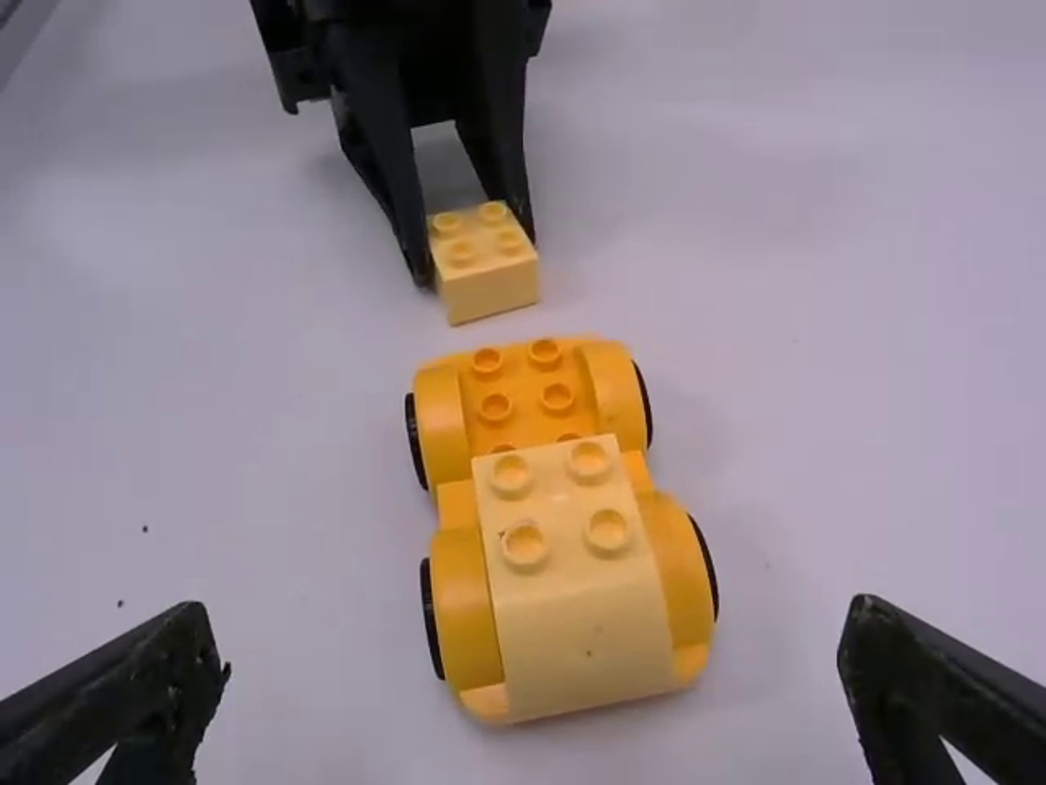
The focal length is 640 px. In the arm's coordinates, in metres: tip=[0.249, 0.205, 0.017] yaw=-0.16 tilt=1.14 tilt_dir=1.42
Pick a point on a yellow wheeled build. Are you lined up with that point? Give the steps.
Yellow wheeled build: pixel (572, 596)
Going straight down, the gripper lands at: (536, 699)
Gap right in the picture: about 0.008 m
Gap up in the picture: about 0.014 m
Picture right, in the arm's axes = (cos(yaw), sin(yaw)) = (cos(-0.16), sin(-0.16)) = (0.987, -0.159)
Picture up, in the arm's axes = (-sin(yaw), cos(yaw)) = (0.159, 0.987)
Move = gap right * picture right + gap up * picture up = 0.008 * (0.987, -0.159) + 0.014 * (0.159, 0.987) = (0.010, 0.013) m
Target = tip + move = (0.249, 0.205) + (0.010, 0.013) = (0.259, 0.218) m
Distance to move = sqrt(0.010^2 + 0.013^2) = 0.016 m
Lined up (within 0.02 m)? 0.016 < 0.02, so yes
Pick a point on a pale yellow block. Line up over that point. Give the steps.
Pale yellow block: pixel (484, 254)
Going straight down, the gripper lands at: (536, 699)
Gap right in the picture: about -0.015 m
Gap up in the picture: about 0.134 m
Picture right, in the arm's axes = (cos(yaw), sin(yaw)) = (cos(-0.16), sin(-0.16)) = (0.987, -0.159)
Picture up, in the arm's axes = (-sin(yaw), cos(yaw)) = (0.159, 0.987)
Move = gap right * picture right + gap up * picture up = -0.015 * (0.987, -0.159) + 0.134 * (0.159, 0.987) = (0.007, 0.135) m
Target = tip + move = (0.249, 0.205) + (0.007, 0.135) = (0.256, 0.340) m
Distance to move = sqrt(0.007^2 + 0.135^2) = 0.135 m
Lined up before moving (within 0.02 m)? 0.135 >= 0.02, so no
